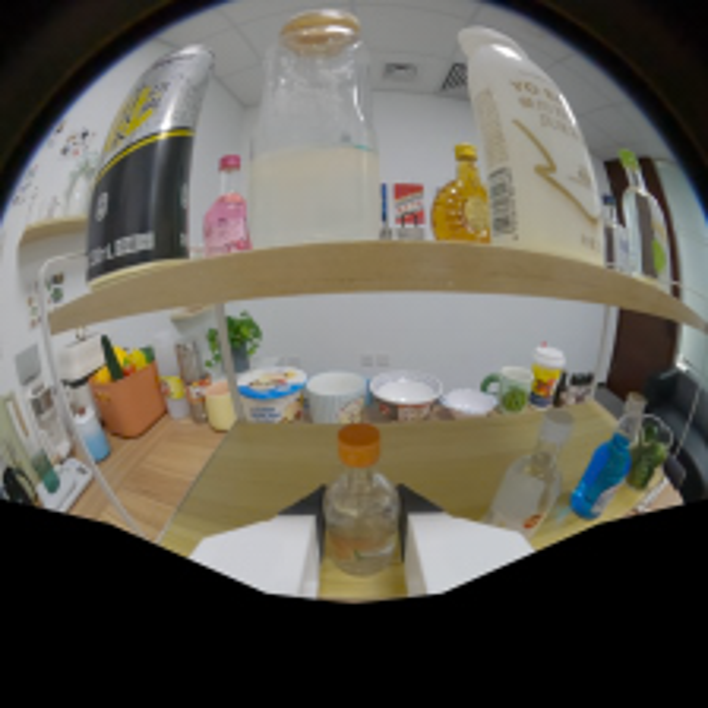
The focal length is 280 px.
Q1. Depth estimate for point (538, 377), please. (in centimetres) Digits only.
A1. 54.0

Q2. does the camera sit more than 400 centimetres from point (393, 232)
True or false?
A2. False

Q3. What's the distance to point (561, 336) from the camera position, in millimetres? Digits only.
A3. 1894

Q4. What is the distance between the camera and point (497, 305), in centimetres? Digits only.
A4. 184.3

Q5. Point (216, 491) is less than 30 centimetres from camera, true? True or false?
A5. True

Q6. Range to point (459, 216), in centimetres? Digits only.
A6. 16.4

